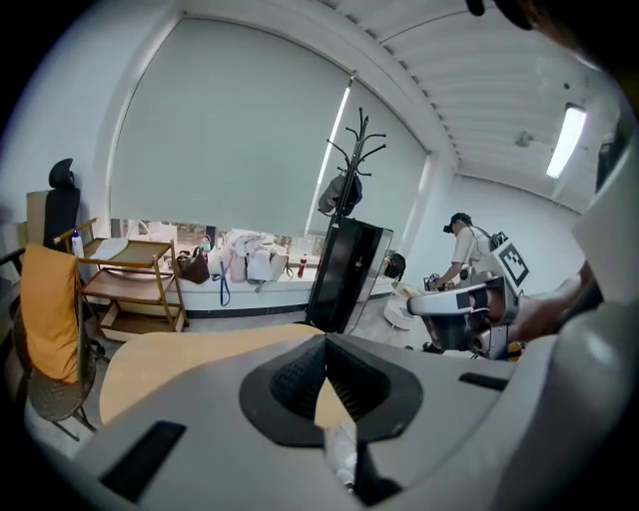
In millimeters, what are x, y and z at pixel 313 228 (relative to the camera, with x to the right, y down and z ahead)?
(-90, -288, 1466)

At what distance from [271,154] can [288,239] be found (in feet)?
2.58

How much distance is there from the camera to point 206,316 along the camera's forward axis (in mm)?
1037

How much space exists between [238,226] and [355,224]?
0.92 metres

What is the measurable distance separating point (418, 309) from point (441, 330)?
5.7cm

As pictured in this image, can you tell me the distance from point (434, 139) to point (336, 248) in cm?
230.4

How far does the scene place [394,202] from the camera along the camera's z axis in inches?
74.04

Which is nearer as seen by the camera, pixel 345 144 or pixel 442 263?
pixel 345 144

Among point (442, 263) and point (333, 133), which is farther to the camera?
point (442, 263)

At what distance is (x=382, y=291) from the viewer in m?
2.27

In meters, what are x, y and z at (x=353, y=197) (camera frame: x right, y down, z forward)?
(0.203, -0.385, 0.916)

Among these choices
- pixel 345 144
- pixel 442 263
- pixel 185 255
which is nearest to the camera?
pixel 185 255

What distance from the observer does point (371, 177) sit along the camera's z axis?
1524mm

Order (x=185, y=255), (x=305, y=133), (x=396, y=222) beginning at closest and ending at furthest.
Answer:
(x=185, y=255)
(x=305, y=133)
(x=396, y=222)

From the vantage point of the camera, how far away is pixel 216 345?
0.50 meters

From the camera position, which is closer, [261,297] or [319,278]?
[319,278]

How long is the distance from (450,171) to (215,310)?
402.5 centimetres

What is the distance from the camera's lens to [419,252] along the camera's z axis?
2346 millimetres

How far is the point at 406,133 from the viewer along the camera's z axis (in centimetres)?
152.1

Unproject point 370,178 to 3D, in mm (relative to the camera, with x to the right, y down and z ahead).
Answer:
(542, -882, 1525)

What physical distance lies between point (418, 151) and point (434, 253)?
1.86 metres

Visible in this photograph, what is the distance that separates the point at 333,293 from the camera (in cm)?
121.5

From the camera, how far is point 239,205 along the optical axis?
1.06 meters
